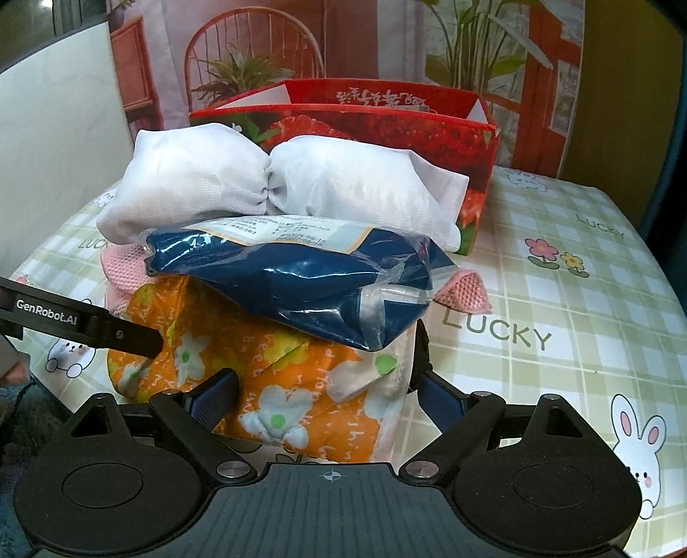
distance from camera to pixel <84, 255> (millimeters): 334
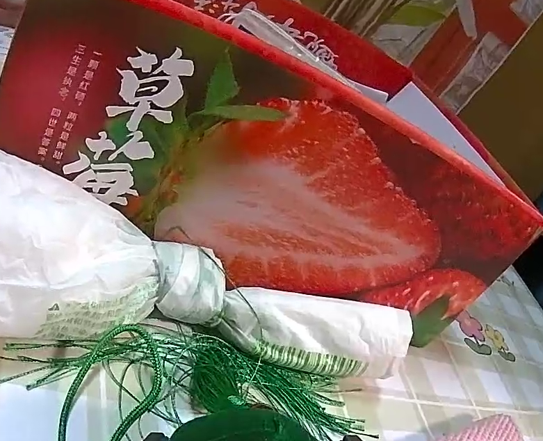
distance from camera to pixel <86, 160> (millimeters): 216
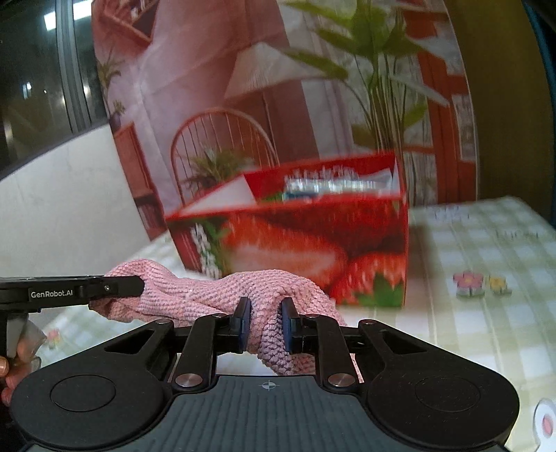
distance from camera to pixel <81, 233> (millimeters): 1011
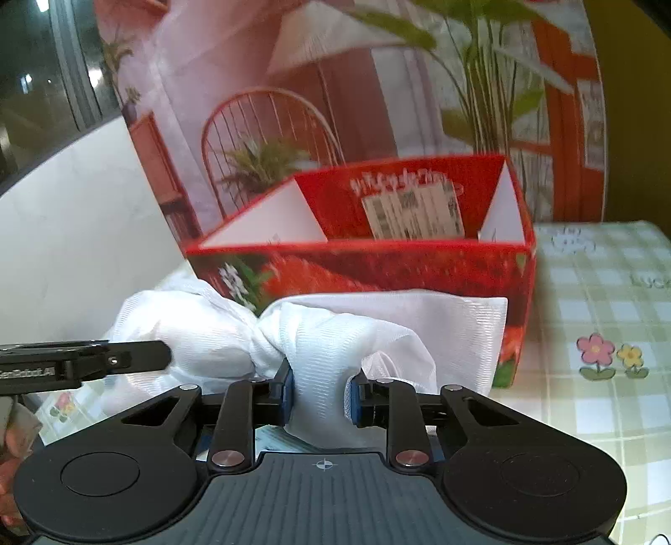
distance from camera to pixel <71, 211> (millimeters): 866
